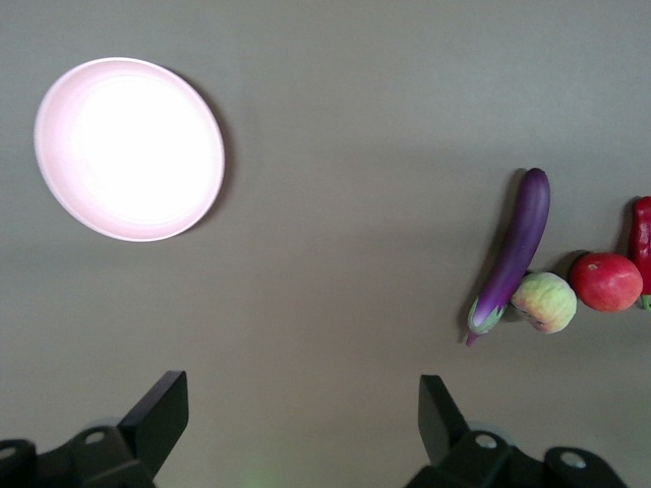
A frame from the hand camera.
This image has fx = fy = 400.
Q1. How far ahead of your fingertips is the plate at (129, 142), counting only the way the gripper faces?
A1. 29.2 cm

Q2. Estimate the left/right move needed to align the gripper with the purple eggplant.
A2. 25.2 cm right

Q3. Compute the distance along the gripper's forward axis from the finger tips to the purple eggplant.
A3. 33.1 cm

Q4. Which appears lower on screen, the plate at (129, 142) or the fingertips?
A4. the fingertips

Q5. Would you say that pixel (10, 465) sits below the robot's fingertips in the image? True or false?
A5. true

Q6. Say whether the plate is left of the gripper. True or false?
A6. true

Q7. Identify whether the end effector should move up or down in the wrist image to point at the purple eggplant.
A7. up

